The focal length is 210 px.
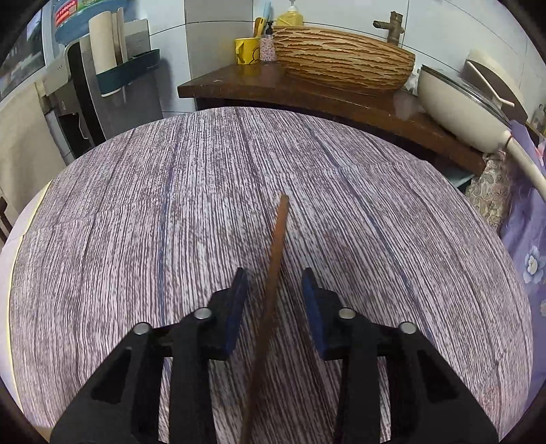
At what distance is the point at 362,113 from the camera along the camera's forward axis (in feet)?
1.133

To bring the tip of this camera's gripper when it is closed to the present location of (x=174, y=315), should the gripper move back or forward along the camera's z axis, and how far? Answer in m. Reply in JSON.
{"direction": "back", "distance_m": 0.019}

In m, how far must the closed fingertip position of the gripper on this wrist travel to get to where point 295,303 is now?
0.020

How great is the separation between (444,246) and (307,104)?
14.01 inches

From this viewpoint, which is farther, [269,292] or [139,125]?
[139,125]

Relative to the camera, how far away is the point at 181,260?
5.28 inches

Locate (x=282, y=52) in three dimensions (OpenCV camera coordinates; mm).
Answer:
(21, -395, 376)

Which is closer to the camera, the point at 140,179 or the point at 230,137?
the point at 140,179

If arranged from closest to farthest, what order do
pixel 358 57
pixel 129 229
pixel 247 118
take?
pixel 129 229
pixel 247 118
pixel 358 57

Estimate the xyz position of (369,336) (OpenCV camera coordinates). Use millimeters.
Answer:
(35, 42, 62)

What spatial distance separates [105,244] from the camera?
136mm

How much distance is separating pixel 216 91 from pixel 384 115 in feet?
1.248

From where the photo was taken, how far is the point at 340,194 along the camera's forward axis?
177mm

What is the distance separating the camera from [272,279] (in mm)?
129

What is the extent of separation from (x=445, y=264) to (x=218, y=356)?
18.3 cm

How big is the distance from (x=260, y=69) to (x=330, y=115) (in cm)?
31.0

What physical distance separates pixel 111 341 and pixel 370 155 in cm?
30.0

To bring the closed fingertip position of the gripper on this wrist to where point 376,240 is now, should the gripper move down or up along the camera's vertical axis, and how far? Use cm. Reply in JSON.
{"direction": "up", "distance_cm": 2.1}

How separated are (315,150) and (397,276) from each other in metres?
0.153

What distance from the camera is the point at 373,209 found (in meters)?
0.168

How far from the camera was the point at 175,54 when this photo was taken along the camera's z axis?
409mm

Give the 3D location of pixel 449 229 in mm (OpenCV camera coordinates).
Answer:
(177, 9, 156)

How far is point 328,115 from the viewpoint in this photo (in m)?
0.384

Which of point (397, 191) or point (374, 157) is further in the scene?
point (374, 157)

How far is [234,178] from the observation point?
0.185 metres

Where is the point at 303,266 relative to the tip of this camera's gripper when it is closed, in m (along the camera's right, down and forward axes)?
(0.019, -0.007, 0.006)

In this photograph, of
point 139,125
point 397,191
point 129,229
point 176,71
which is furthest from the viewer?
point 139,125
